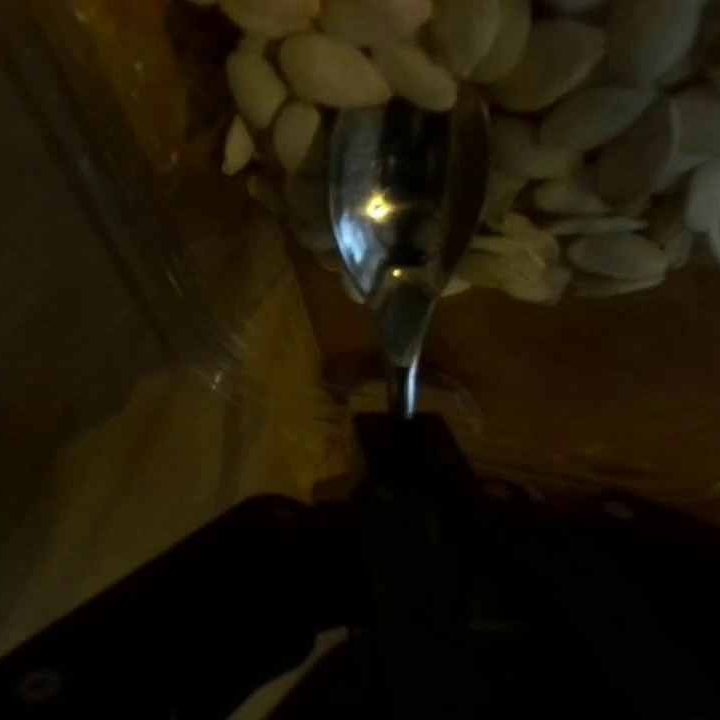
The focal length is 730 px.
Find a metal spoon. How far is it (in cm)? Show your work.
Position in the image: (400, 231)
Edges: (408, 101), (408, 410)
Span in the image = 410 − 101 = 309 px
Real span ≈ 6.5 cm
Distance from the camera = focal length × real span / span in the image = 730 × 6.5 / 309 = 15.4 cm
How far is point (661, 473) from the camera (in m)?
0.27
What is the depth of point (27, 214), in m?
0.14
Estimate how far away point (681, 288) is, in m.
0.20
